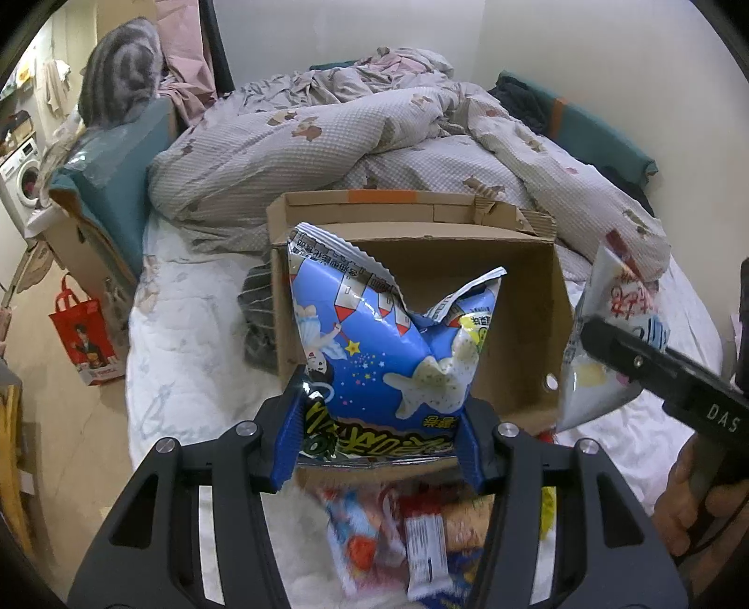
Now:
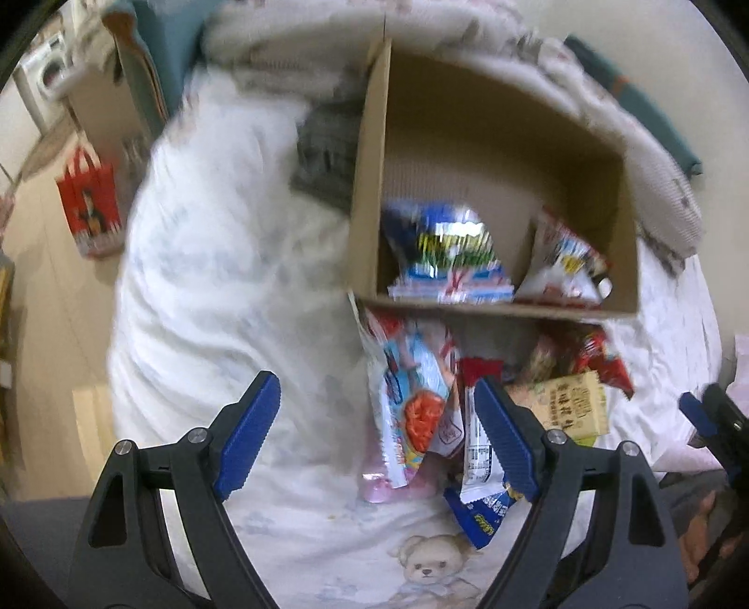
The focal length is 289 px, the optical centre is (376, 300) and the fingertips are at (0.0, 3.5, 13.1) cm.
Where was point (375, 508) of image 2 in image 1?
[355, 601]
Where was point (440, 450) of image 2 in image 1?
[389, 563]
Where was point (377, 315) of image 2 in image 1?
[320, 487]
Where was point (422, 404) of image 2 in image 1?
[358, 542]
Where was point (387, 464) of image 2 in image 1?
[341, 580]
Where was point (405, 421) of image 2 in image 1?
[349, 552]
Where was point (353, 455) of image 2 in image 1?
[331, 567]
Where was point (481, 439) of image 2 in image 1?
[419, 554]
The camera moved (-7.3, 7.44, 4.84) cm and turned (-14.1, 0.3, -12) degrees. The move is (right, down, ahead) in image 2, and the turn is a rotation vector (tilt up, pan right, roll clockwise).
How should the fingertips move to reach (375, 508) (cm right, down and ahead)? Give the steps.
In image 1: (355, 601)
Lens distortion: too large to triangulate
Depth ~ 17.3 cm
Right of the camera ~ -0.1 cm
Down from the camera ~ 15.4 cm
Offset = (right, down, depth) - fingertips = (-0.1, 15.4, 17.3) - (0.0, 3.5, 13.1) = (-0.1, 11.9, 4.2) cm
Between the fingers? no
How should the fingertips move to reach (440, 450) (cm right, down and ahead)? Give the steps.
In image 1: (389, 563)
Lens distortion: too large to triangulate
Depth ~ 16.8 cm
Right of the camera ~ 4.2 cm
Down from the camera ~ 9.8 cm
Offset = (right, down, depth) - fingertips = (4.2, 9.8, 16.8) - (0.0, 3.5, 13.1) = (4.2, 6.3, 3.7) cm
Between the fingers? no
